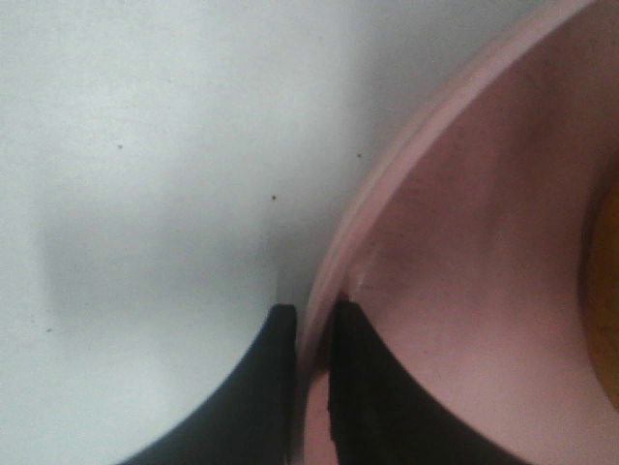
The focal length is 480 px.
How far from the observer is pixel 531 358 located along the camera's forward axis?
13.0 cm

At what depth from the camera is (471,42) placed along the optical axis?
0.352 ft

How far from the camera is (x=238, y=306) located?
12.2cm

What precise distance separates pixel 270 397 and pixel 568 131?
0.085 m

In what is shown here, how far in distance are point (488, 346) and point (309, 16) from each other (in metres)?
0.092

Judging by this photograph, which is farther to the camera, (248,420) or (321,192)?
(321,192)

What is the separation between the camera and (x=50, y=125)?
10.3 cm

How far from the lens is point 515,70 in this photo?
0.102m

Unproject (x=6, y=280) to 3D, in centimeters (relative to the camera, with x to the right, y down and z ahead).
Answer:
(-7.0, 1.5, 11.3)

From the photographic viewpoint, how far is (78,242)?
0.367ft

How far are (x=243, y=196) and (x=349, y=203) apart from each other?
0.025 metres

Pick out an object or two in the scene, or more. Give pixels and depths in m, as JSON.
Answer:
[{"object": "reddish plate", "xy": [464, 242], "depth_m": 0.115}, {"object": "burger", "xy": [607, 281], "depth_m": 0.118}]

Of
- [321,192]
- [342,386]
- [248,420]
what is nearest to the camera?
[248,420]

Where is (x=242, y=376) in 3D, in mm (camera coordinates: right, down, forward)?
(-12, 28, 83)

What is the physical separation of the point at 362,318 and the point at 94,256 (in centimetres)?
6.4

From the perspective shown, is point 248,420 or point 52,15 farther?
point 52,15

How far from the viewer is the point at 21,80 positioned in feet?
0.326

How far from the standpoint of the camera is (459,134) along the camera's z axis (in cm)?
10.6
